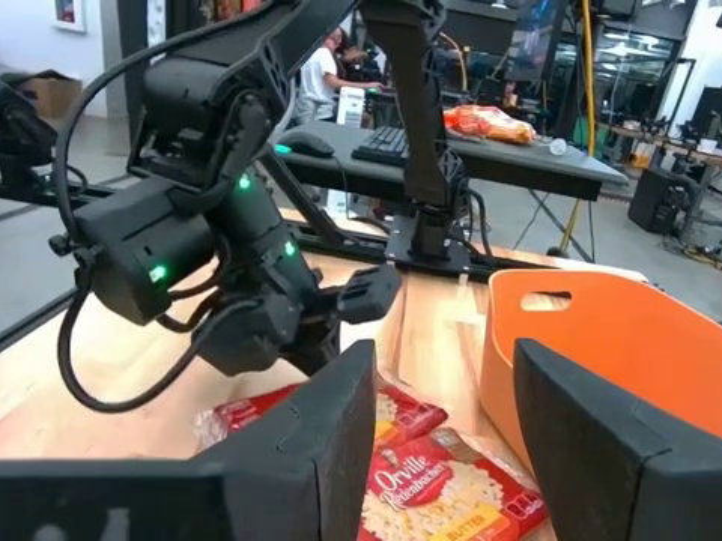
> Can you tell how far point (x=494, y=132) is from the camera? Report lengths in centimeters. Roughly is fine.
106 centimeters
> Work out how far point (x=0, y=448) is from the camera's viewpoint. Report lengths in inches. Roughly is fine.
13 inches
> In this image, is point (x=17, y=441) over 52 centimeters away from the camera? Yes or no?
no
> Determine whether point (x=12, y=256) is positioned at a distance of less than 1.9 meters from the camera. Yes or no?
no
